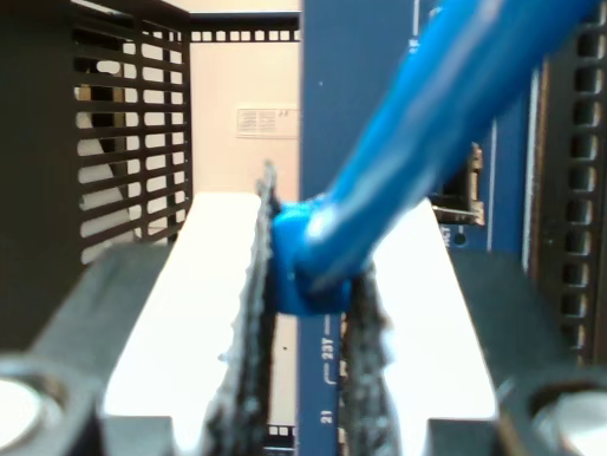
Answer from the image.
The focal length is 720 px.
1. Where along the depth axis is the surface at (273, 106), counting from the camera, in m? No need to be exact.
Maybe 0.58 m.
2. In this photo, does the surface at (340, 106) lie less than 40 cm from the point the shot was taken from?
Yes.
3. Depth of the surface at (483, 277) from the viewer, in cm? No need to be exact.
The surface at (483, 277) sits about 9 cm away.
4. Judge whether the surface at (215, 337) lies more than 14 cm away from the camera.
No.
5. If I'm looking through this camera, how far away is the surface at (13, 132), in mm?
Looks like 330 mm.
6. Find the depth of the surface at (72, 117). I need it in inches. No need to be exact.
I'd say 15 in.
